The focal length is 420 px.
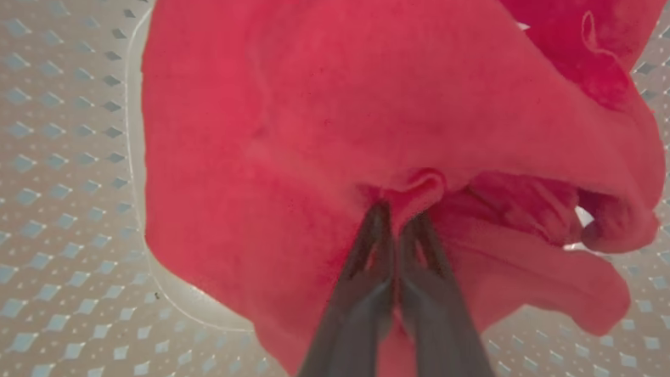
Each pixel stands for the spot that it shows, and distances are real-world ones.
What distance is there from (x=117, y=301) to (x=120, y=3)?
13.2 cm

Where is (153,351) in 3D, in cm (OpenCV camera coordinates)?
(-8.1, 7.4, 20.3)

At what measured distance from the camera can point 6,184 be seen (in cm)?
16.8

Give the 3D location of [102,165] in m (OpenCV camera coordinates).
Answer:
(-0.105, -0.010, 0.211)

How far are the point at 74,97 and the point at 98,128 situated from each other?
1.8cm

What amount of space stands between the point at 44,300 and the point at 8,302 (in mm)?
15

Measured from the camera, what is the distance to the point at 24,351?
16.3 centimetres

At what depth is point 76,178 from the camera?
0.199 metres

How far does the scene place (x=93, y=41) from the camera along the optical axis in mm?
195

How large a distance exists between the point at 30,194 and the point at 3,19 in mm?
64

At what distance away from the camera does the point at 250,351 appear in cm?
22.1

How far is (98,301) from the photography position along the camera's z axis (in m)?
0.199

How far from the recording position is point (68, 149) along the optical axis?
195mm

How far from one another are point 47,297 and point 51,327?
0.012m

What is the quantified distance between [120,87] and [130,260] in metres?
0.082

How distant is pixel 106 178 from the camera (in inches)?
8.37

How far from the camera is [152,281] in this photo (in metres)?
0.227

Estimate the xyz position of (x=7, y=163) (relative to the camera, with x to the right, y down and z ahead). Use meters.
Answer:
(-0.117, -0.009, 0.169)
